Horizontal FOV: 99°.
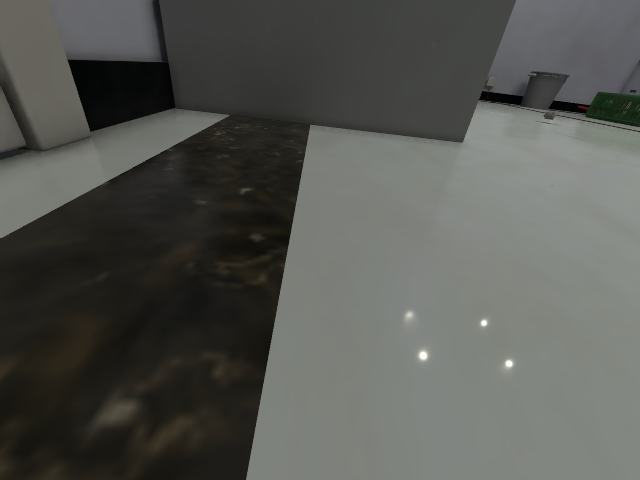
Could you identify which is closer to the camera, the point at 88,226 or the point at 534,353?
the point at 534,353

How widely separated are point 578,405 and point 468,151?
1.587 feet

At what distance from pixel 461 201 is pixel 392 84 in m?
0.340

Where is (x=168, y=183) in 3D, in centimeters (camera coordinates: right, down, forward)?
(-13.2, -4.9, 23.8)

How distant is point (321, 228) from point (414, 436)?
137 mm

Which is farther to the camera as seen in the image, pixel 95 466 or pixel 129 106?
pixel 129 106

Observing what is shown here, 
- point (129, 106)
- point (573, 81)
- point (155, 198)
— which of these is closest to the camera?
point (155, 198)

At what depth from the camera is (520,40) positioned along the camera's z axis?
7.745ft

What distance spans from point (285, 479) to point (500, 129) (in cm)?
102.2

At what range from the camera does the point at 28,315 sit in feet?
0.373

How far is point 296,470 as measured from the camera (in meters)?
0.080

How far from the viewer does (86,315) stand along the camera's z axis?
0.383 feet

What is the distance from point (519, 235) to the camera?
0.753 ft

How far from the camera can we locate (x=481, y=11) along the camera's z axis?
1.491ft

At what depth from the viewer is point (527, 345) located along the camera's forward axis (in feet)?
0.427

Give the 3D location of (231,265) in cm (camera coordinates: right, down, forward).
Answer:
(-5.0, 1.4, 15.5)

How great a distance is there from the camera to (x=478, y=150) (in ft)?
1.701

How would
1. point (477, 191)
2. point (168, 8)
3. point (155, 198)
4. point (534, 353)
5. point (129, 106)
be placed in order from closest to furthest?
point (534, 353)
point (155, 198)
point (477, 191)
point (129, 106)
point (168, 8)

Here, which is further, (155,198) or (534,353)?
(155,198)

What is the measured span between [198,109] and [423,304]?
0.565 m

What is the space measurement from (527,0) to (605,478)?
3.334m

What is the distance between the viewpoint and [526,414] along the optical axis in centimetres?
10.2

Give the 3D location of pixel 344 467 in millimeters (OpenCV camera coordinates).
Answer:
(7, 68, 82)
